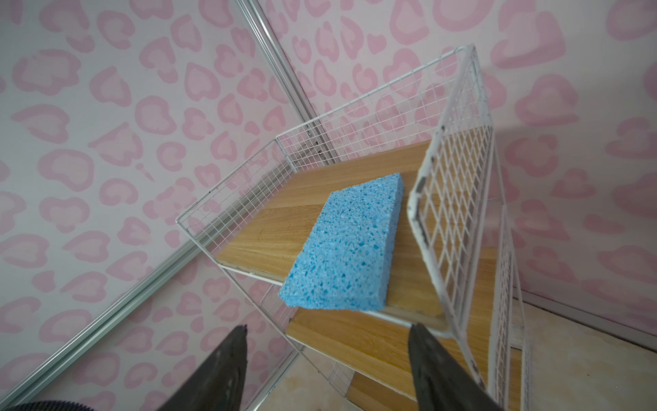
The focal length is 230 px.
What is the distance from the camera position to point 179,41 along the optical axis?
0.480m

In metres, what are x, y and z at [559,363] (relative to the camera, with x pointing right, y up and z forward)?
(0.379, -0.238, 0.372)

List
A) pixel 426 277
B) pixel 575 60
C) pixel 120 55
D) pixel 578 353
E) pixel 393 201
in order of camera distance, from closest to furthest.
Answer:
pixel 426 277 → pixel 393 201 → pixel 575 60 → pixel 578 353 → pixel 120 55

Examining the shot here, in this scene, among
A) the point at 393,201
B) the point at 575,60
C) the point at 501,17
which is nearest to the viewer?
the point at 393,201

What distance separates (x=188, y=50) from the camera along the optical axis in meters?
0.490

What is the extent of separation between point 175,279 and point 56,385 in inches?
10.00

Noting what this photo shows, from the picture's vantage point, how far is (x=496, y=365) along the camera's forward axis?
19.3cm

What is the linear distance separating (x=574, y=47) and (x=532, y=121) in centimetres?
8.2

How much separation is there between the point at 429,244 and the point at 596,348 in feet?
1.707

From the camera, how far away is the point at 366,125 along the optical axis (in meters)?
0.525

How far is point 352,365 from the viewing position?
28.4 cm

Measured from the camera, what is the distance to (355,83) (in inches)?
18.66

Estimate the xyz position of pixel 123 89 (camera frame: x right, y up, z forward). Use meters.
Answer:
(-0.395, 0.212, 0.445)

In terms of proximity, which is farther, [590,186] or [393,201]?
[590,186]

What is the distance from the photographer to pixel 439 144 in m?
0.107

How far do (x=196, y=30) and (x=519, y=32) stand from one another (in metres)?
0.576

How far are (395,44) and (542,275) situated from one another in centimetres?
47.8

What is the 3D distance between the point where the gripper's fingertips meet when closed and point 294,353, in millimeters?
667

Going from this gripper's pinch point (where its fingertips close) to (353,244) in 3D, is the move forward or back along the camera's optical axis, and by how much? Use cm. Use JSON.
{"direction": "forward", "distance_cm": 7.1}

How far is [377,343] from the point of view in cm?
28.8

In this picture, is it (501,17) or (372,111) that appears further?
(372,111)

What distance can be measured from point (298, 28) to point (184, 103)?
0.949ft

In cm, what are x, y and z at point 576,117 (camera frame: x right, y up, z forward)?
(29.6, 9.8, 27.1)

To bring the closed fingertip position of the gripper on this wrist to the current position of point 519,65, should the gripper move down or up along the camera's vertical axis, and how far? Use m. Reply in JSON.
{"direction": "up", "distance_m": 0.211}

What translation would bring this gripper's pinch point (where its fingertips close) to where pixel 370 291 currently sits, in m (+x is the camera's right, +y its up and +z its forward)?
(0.025, 0.006, 0.034)

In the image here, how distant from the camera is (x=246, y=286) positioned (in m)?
0.623

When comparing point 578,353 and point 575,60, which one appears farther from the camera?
point 578,353
